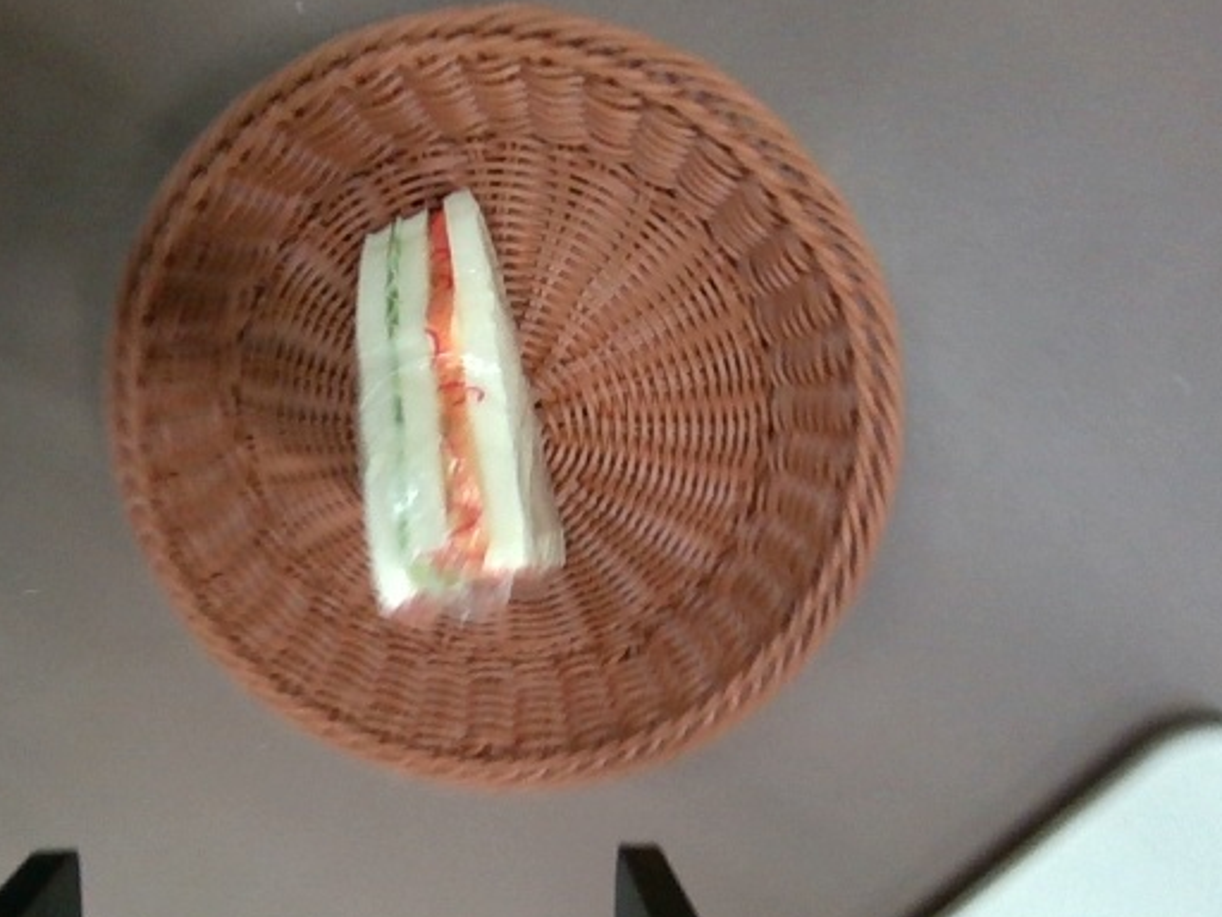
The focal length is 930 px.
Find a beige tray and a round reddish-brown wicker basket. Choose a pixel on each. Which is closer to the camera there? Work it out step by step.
Beige tray: at (1118, 901), depth ≈ 43.1 cm
Round reddish-brown wicker basket: at (712, 347), depth ≈ 36.3 cm
Depths: 36.3 < 43.1
Answer: round reddish-brown wicker basket
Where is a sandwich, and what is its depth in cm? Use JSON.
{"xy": [447, 411], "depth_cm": 29.7}
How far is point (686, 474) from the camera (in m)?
0.381
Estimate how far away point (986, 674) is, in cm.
40.6
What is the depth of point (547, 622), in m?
0.407
